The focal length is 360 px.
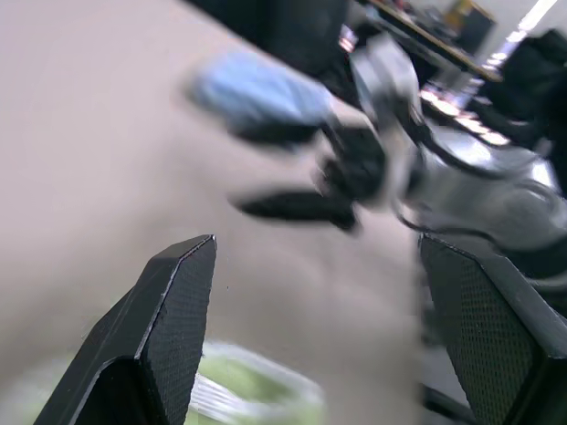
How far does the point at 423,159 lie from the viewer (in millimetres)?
263

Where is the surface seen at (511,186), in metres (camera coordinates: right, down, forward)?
(0.167, -0.019, 0.259)

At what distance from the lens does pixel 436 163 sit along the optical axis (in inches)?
10.28

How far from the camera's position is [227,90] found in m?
0.421

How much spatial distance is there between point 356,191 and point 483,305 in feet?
0.617

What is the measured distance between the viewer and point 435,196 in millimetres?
275

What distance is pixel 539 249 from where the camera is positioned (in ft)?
0.875

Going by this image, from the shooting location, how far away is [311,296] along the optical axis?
0.959ft

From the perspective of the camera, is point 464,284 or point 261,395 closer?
point 464,284

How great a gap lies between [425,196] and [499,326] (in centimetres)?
22.6

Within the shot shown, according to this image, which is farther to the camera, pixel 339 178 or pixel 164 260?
pixel 339 178

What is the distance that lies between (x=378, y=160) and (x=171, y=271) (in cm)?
21.1

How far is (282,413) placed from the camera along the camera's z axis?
0.215 metres

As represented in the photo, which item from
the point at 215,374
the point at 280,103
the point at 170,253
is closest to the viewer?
the point at 170,253

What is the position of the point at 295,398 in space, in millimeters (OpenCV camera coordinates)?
(8, 119, 227)

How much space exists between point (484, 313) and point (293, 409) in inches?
7.29

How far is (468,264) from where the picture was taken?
3.04 inches

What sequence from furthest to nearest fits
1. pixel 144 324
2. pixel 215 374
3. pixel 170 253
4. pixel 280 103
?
pixel 280 103, pixel 215 374, pixel 170 253, pixel 144 324

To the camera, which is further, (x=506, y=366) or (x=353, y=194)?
(x=353, y=194)

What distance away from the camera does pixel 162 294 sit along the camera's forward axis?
6.7cm

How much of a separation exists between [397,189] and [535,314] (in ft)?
0.723

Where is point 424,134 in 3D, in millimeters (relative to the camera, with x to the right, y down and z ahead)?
(100, -56, 256)

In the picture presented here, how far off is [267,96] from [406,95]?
221 millimetres
